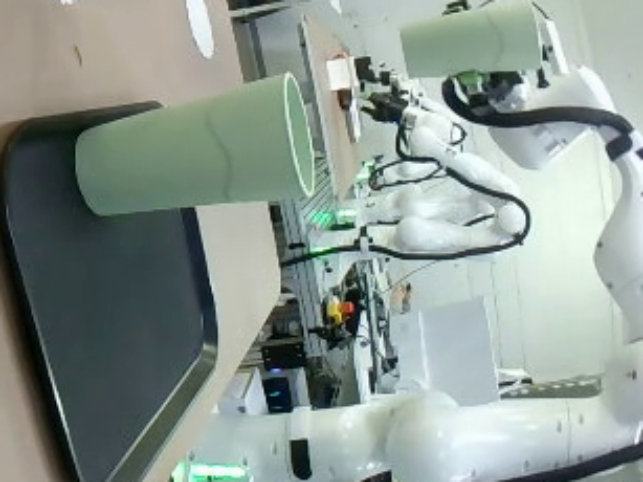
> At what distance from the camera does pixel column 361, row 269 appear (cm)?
Somewhere near 291.8cm.
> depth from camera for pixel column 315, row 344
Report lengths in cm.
Approximately 253.1cm.
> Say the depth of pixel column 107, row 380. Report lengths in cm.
Approximately 51.4cm.
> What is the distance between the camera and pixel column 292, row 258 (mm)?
It's 2394mm away.
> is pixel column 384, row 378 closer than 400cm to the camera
Yes
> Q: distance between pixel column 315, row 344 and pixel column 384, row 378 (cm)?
About 44.3cm, straight-line.
